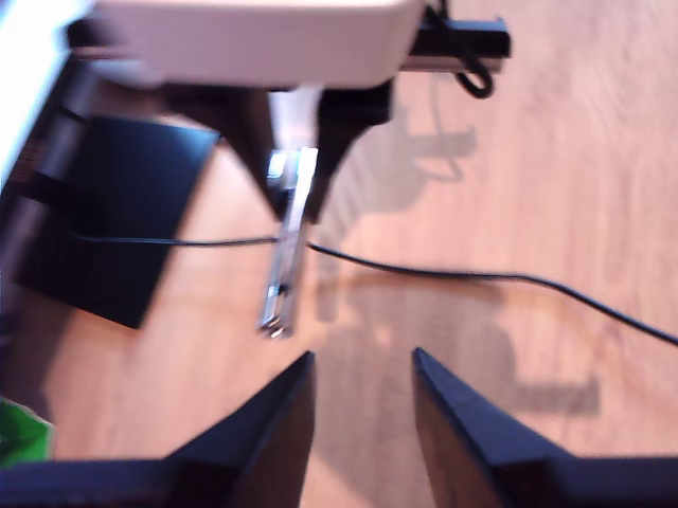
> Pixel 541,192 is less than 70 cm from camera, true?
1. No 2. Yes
2
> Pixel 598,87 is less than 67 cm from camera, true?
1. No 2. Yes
2
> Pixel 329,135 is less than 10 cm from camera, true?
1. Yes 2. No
2
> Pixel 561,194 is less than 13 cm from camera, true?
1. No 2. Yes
1
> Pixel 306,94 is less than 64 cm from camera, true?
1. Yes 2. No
1
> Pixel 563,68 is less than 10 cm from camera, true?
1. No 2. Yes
1
